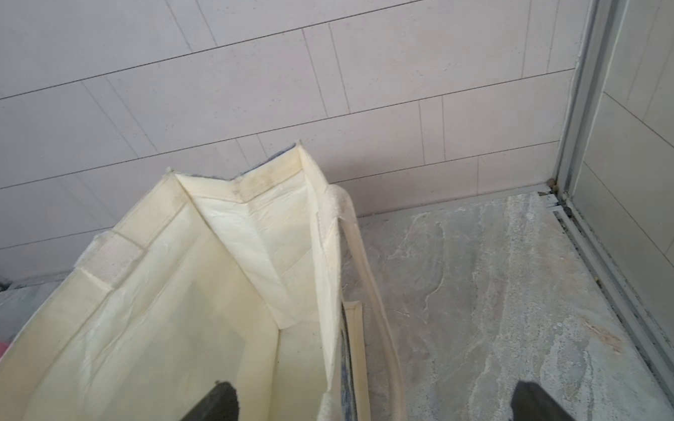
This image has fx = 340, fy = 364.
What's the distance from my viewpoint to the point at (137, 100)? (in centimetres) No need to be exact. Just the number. 53
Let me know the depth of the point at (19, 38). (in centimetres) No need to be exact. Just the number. 48
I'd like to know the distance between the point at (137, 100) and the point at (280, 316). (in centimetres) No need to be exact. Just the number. 36
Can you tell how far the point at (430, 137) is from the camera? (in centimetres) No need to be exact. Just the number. 56
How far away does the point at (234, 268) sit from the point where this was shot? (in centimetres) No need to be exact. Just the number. 43
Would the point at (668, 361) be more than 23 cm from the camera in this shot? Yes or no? yes
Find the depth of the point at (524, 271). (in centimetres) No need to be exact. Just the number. 48
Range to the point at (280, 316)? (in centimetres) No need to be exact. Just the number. 49
